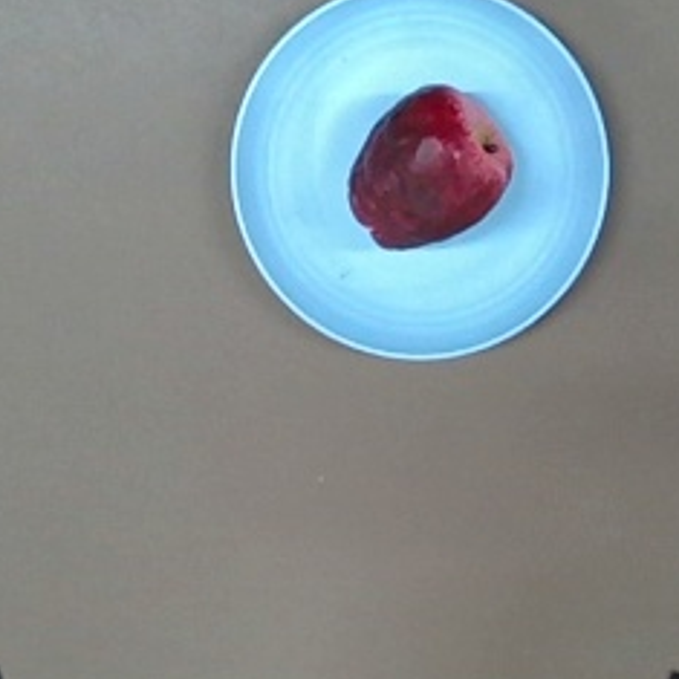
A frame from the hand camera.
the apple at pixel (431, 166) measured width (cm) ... 8.2
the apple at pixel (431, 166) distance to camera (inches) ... 21.1
